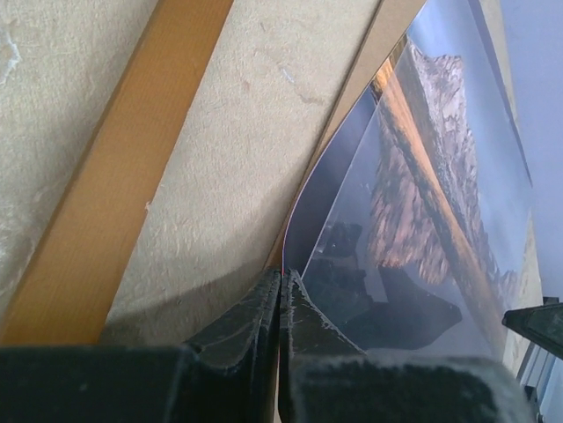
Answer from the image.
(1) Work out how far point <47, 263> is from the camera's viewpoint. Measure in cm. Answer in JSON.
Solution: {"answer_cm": 8.9}
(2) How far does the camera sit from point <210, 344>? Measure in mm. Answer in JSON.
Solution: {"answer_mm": 77}
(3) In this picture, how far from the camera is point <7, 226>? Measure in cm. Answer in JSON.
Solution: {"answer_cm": 10.0}
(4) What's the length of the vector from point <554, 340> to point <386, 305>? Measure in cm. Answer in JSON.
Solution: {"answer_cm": 10.5}
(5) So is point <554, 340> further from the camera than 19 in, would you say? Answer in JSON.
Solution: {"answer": false}
